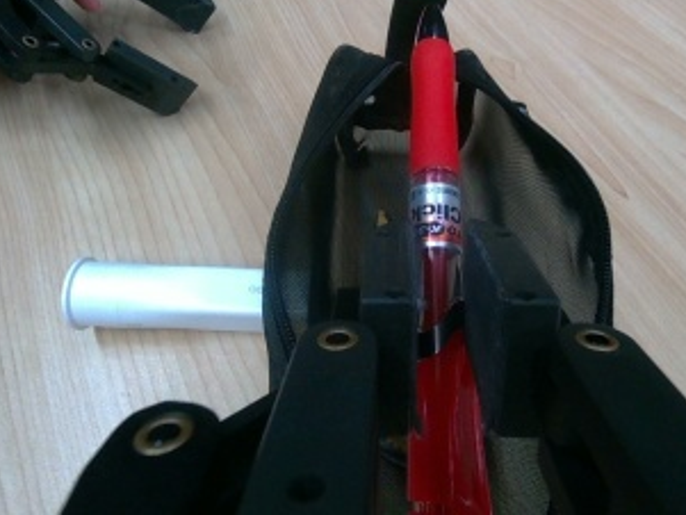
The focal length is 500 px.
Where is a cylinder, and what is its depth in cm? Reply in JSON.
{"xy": [162, 297], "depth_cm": 17.7}
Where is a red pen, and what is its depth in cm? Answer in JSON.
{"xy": [436, 162], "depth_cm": 14.1}
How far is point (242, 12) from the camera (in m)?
0.298
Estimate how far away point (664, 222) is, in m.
0.230
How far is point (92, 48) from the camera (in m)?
0.205
